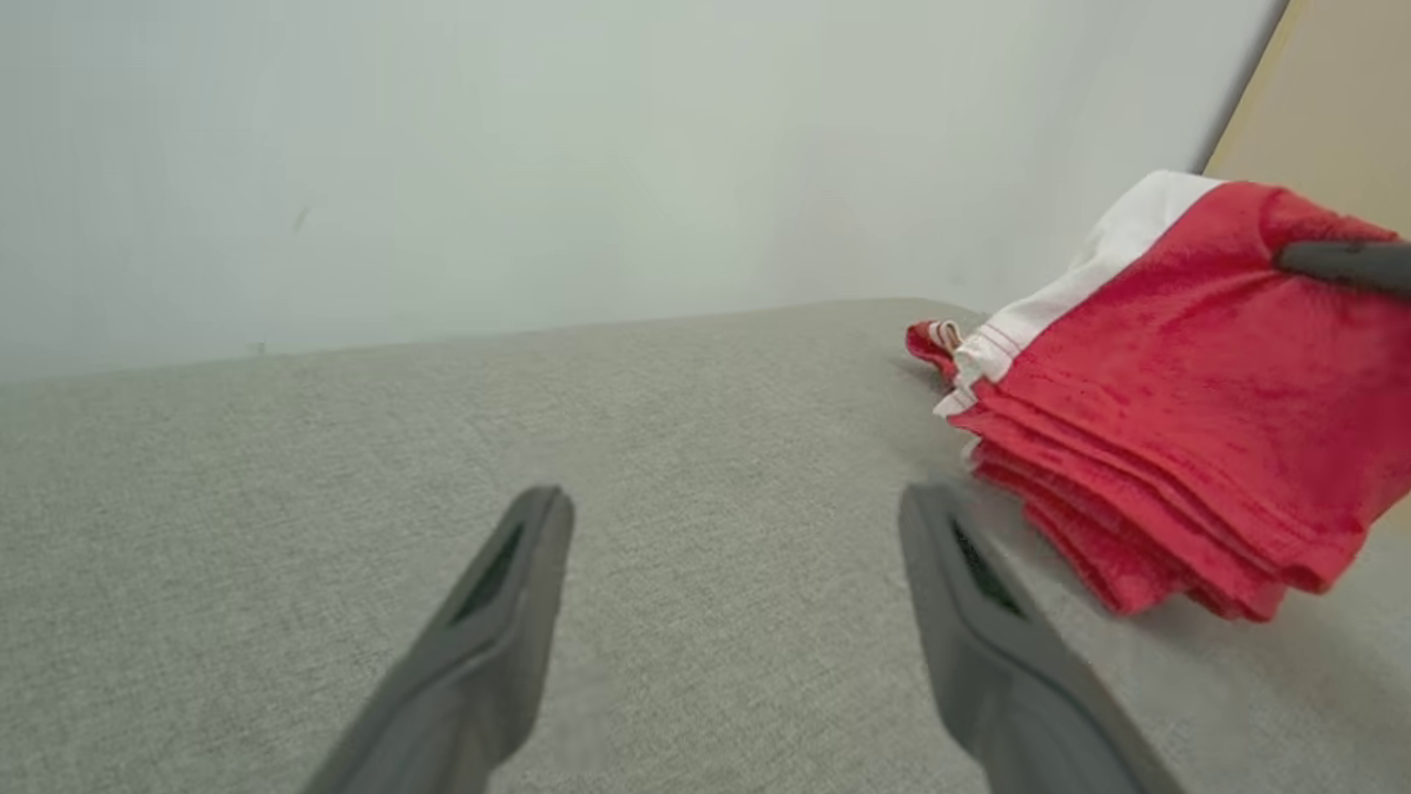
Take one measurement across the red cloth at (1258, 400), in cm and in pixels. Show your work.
Real size ≈ 14.0 cm
Opposite edges: (1067, 558), (1384, 296)
Size in pixels = √((1384 − 1067)² + (558 − 296)²) = 411 px
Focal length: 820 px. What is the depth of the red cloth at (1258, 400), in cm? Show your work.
Distance = focal length × real size ÷ size in pixels = 820 × 14.0 ÷ 411 = 27.9 cm
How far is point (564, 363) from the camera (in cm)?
36.8
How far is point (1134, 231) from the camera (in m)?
0.319
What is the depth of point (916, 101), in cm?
76.9
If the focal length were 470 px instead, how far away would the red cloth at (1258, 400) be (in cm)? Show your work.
Distance = focal length × real size ÷ size in pixels = 470 × 14.0 ÷ 411 = 16.0 cm
